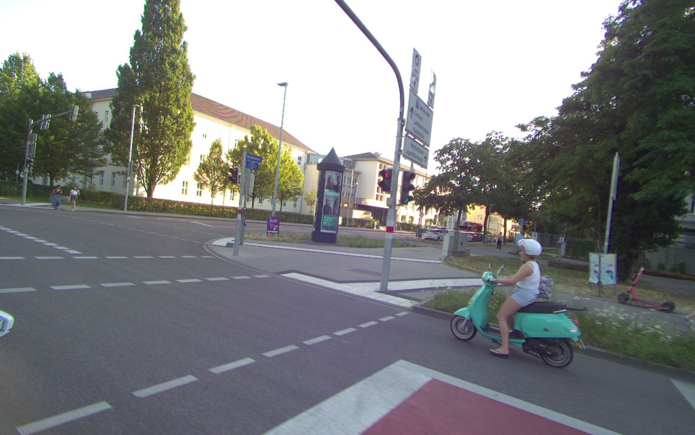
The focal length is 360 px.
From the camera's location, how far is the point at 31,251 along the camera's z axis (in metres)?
8.53

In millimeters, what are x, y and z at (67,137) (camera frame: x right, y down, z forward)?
(-26273, -8082, 33303)

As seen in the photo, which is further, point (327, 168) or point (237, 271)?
point (327, 168)

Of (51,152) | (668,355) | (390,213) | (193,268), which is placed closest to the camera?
(668,355)

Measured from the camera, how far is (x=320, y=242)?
811 inches

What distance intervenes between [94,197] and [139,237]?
23.9 meters

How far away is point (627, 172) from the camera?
1611 cm

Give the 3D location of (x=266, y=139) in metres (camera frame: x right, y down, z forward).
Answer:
(-10.58, -10.91, 45.96)

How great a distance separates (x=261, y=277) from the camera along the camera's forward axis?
9191 millimetres

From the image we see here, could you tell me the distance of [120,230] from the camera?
1604cm

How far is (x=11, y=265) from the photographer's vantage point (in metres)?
6.75

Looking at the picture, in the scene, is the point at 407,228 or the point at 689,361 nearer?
the point at 689,361

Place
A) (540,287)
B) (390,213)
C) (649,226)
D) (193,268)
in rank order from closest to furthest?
(540,287)
(193,268)
(649,226)
(390,213)

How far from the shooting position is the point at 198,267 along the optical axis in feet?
30.8

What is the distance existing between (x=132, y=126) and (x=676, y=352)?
38730 mm

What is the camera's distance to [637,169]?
1608 centimetres

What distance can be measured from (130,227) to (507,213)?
4281 cm

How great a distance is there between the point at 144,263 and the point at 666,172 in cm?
1700

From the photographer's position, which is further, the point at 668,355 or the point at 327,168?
the point at 327,168

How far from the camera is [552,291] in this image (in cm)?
524

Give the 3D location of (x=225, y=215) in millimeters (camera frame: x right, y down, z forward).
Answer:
(-13392, -1177, 38805)

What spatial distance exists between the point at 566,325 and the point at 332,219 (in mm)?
16396

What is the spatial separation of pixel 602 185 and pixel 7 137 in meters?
44.3
